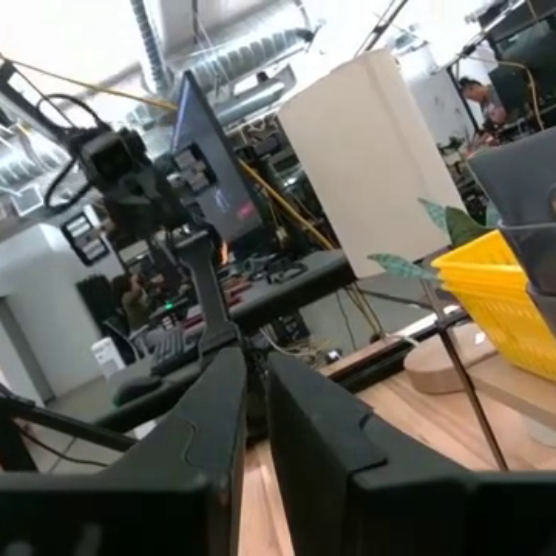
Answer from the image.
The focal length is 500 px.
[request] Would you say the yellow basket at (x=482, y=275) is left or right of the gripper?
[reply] right
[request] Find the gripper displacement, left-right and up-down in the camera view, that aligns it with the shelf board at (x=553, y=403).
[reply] right 15.1 cm, down 8.1 cm
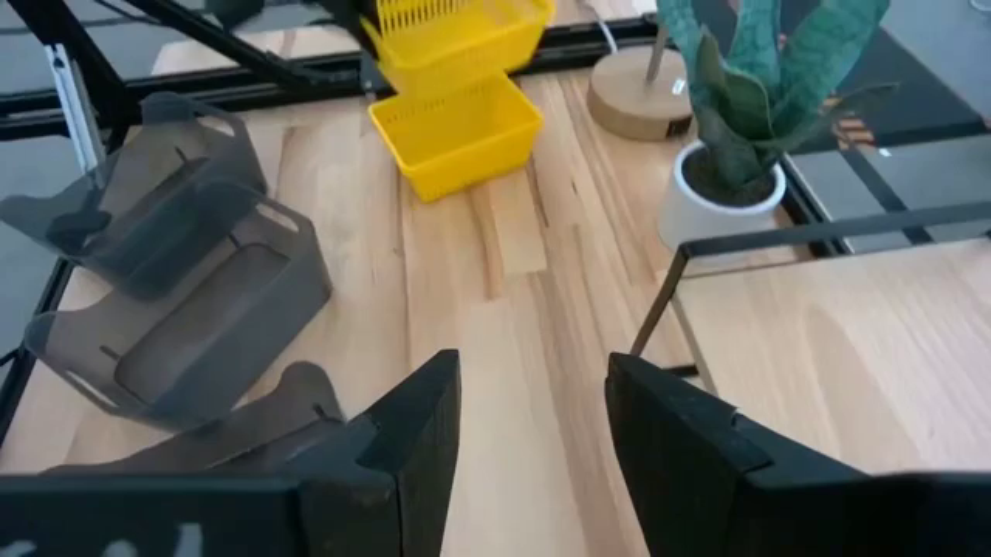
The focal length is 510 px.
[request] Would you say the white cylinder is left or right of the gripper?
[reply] right
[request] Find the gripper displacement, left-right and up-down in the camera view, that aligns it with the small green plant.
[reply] right 16.2 cm, up 5.9 cm
